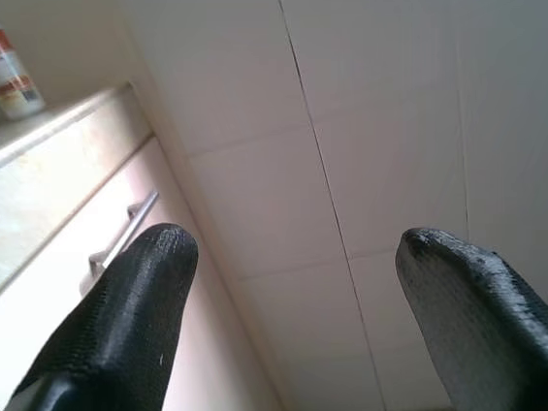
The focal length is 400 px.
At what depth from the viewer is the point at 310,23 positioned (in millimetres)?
502

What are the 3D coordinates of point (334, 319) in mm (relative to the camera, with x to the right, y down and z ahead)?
(118, 226, 787)

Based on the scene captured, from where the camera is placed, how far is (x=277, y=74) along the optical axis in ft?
1.769

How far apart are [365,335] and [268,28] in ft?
1.982

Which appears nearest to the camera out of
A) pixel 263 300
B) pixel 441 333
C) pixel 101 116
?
pixel 441 333

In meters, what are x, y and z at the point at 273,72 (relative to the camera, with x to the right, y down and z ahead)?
(-0.002, -0.183, 0.538)

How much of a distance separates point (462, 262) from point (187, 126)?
0.550 meters

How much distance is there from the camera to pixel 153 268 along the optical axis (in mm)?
77

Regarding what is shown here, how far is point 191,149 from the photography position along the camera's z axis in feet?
1.981

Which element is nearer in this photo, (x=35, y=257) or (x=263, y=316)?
(x=35, y=257)

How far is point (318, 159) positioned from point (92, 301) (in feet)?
1.807

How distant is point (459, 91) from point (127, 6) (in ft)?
1.500

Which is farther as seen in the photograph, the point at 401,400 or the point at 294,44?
the point at 401,400

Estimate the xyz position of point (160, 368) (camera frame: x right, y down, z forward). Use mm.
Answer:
(-21, 31, 74)

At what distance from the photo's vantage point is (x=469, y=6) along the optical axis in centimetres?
47.8

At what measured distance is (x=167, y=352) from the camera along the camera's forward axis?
0.079 m

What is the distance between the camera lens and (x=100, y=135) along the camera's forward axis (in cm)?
44.2

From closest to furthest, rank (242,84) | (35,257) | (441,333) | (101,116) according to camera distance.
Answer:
(441,333) → (35,257) → (101,116) → (242,84)

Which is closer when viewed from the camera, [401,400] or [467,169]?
[467,169]

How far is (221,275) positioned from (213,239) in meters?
0.088

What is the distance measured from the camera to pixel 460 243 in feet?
0.267

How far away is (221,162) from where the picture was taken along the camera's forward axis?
0.616 m

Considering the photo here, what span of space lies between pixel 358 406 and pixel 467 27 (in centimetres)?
79.1
